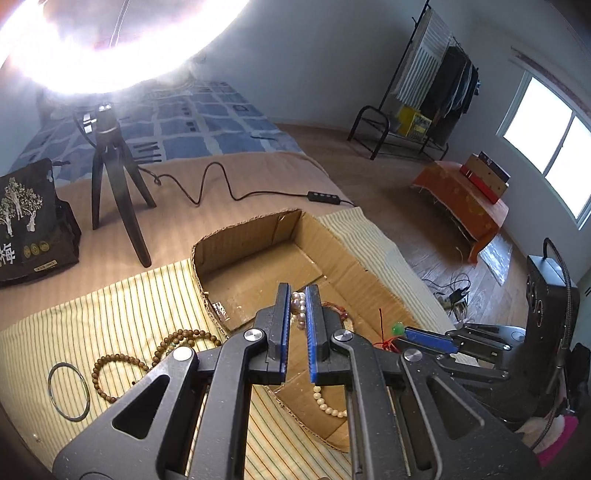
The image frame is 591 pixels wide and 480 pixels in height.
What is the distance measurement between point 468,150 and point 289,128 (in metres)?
2.25

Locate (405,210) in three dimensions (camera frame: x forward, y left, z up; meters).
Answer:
(1.283, -0.668, 0.139)

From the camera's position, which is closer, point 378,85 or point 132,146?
point 132,146

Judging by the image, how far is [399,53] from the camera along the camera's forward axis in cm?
153.1

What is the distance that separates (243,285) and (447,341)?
0.23m

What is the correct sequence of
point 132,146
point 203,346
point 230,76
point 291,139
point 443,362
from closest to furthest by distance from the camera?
point 443,362 < point 203,346 < point 132,146 < point 291,139 < point 230,76

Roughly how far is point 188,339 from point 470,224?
1637 mm

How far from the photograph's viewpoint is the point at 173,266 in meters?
0.26

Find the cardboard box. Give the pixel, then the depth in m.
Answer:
[352, 261], 0.282 m

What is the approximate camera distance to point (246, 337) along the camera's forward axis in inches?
2.93

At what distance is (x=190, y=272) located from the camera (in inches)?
10.41

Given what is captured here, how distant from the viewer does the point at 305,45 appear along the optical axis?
1239mm

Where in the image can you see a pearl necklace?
[299, 308]

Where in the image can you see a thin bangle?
[69, 390]

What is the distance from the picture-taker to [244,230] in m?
0.27

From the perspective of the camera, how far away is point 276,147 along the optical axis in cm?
61.0

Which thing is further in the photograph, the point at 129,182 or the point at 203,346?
the point at 129,182

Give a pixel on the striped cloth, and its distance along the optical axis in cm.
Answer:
[122,295], 20.7 cm

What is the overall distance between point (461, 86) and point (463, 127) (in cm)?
86.9

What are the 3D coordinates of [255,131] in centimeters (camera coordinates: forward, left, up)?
(66.0, 12.9, 31.9)

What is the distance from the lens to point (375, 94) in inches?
72.84
